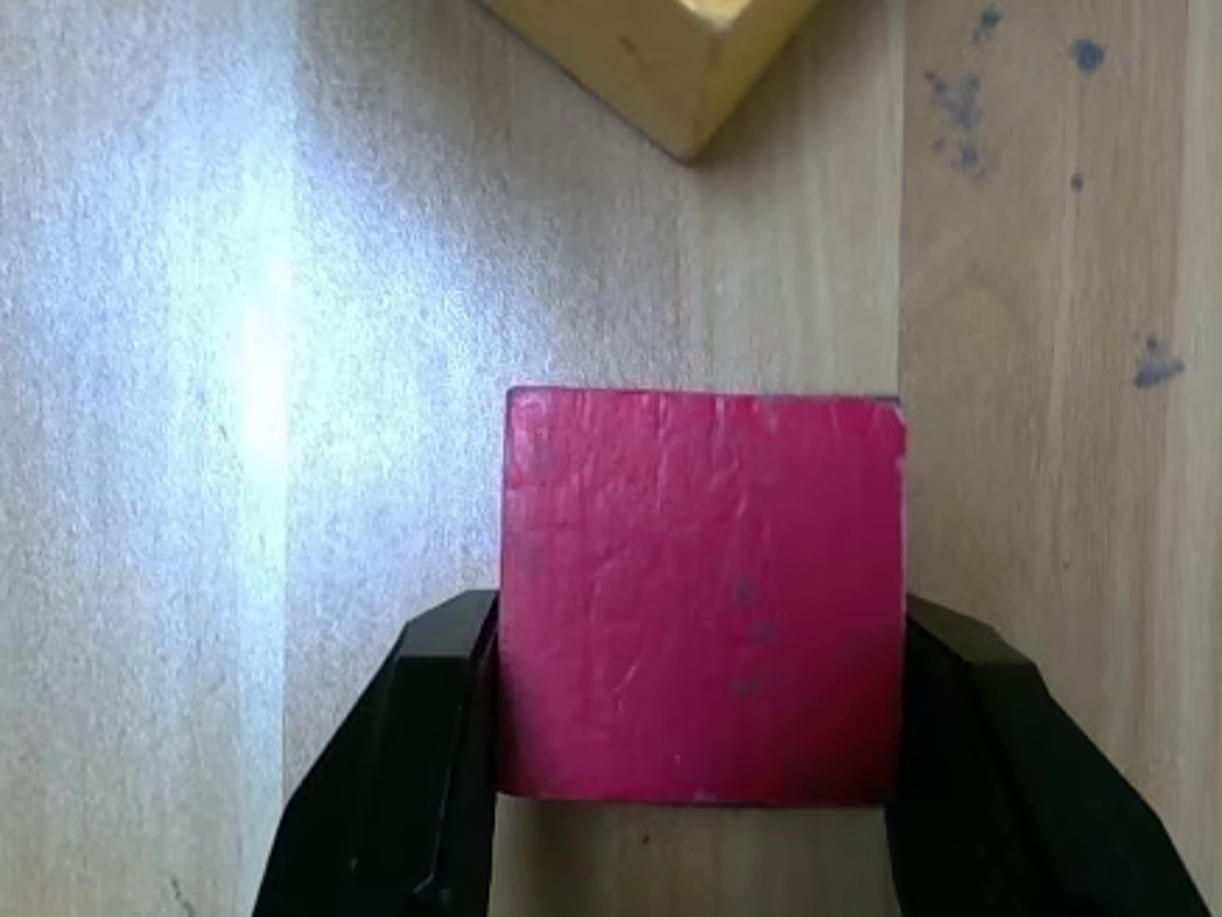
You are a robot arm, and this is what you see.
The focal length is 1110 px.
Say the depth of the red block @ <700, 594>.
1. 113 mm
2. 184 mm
1. 113 mm
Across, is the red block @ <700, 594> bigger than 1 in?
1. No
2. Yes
2. Yes
